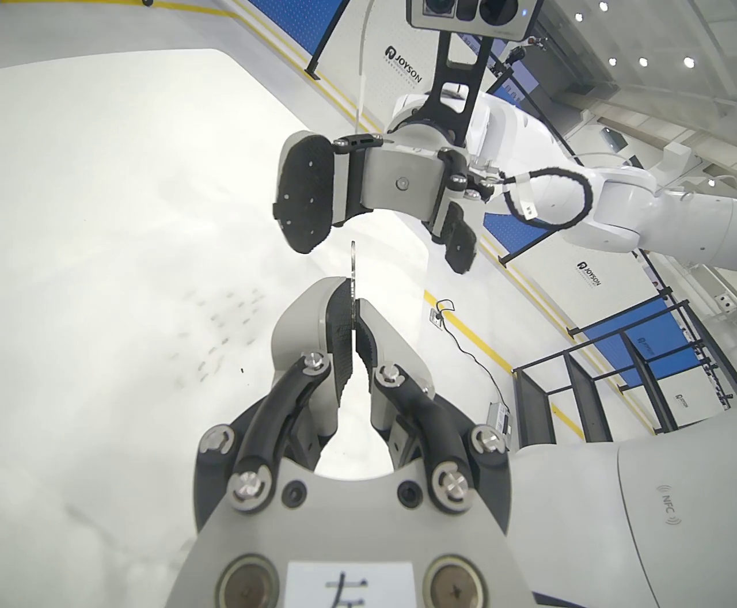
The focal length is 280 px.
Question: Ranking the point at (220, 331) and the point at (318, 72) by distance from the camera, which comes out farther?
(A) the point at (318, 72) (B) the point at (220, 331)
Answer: A

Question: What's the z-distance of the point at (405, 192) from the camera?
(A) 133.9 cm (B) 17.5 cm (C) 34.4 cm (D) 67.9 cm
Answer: B

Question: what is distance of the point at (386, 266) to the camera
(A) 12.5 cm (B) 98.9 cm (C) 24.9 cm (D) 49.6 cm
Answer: D

